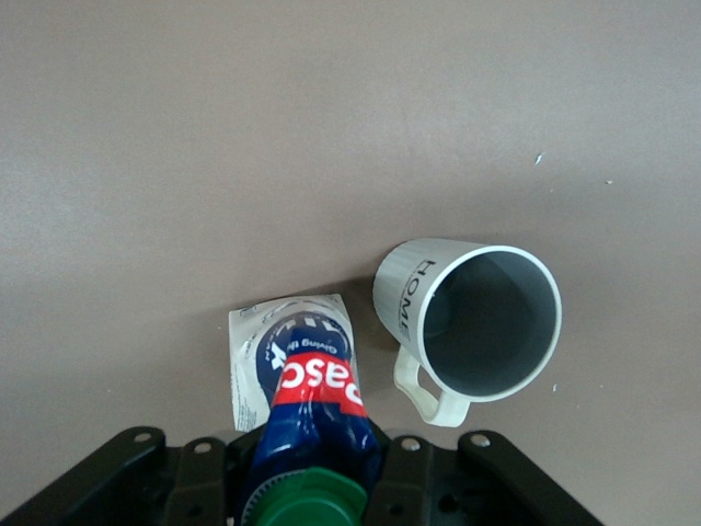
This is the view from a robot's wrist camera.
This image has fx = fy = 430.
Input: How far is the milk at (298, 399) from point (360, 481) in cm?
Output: about 3.0 cm
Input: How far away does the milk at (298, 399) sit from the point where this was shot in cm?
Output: about 11.7 cm
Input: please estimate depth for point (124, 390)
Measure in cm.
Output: about 27.3 cm
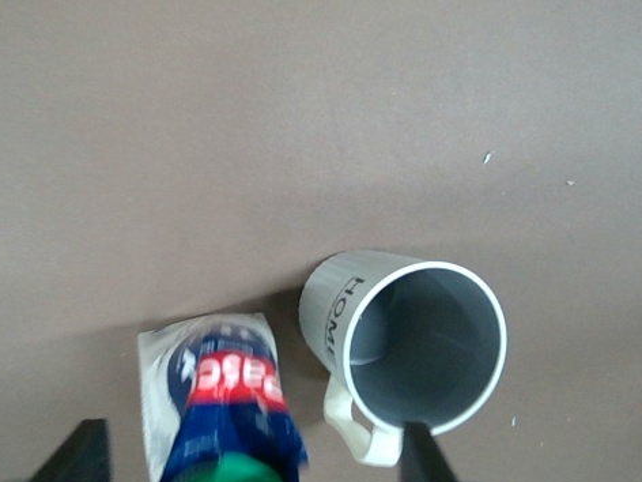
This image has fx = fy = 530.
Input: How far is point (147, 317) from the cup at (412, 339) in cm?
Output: about 15.9 cm
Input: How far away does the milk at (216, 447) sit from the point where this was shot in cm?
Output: about 13.4 cm
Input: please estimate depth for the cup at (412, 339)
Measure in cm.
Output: about 32.4 cm
